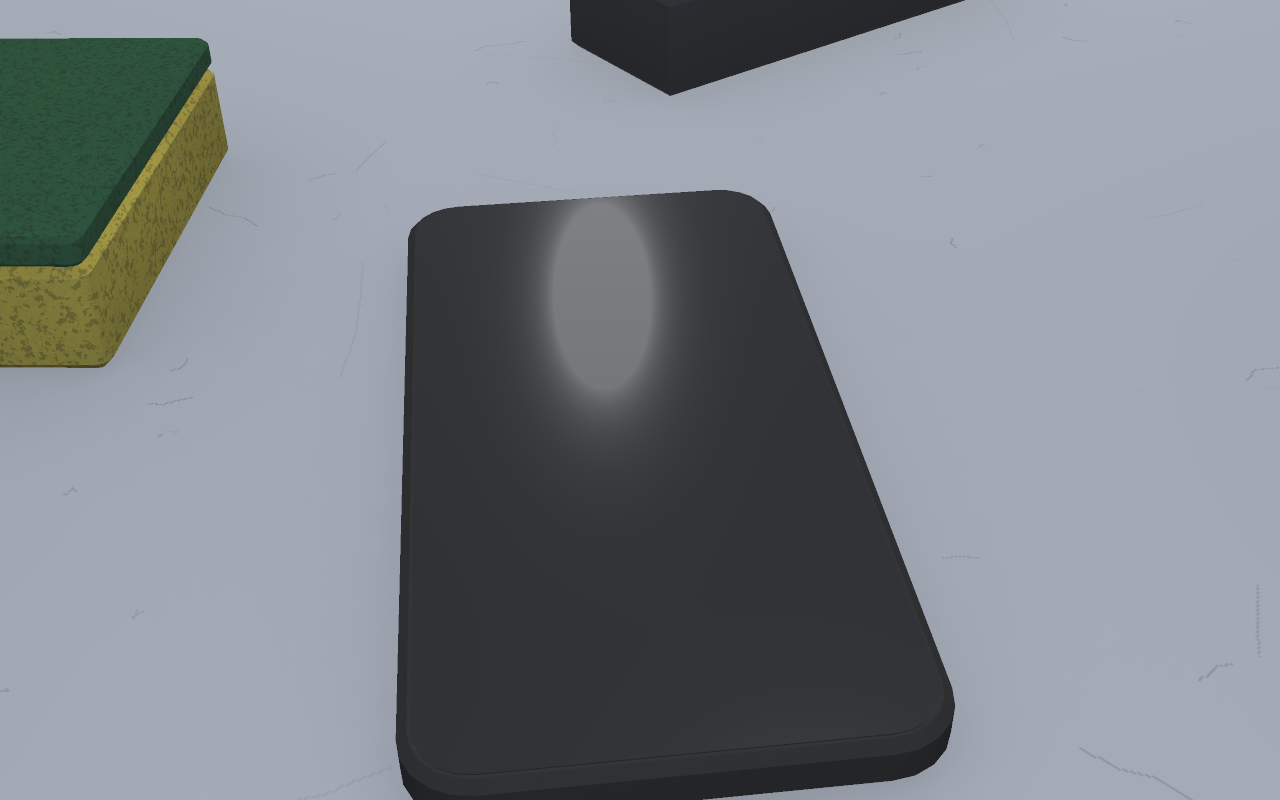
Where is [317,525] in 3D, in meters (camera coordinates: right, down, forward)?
(-0.051, 0.020, 0.236)

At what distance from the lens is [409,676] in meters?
0.198

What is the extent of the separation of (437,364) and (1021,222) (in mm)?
131

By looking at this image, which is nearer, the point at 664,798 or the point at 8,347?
the point at 664,798

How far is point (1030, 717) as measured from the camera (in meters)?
0.202

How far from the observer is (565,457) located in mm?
236

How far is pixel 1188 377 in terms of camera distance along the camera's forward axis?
266 mm

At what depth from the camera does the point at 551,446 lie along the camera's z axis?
0.239 m

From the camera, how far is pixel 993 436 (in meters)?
0.253

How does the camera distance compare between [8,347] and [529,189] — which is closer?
[8,347]

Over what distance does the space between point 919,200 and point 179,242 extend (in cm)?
15.7

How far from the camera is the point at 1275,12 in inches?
15.97

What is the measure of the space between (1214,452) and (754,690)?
0.101 metres

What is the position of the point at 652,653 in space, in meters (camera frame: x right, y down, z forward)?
(0.002, 0.034, 0.201)

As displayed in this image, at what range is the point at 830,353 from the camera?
0.274 m

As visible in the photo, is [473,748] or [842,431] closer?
[473,748]

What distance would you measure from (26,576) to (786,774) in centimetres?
12.1
